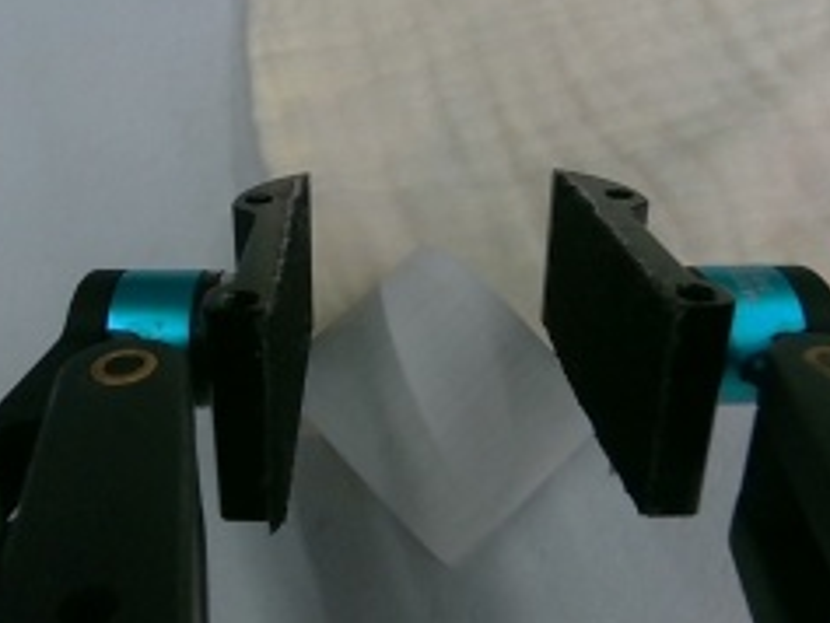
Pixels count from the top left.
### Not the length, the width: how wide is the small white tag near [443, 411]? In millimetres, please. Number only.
38

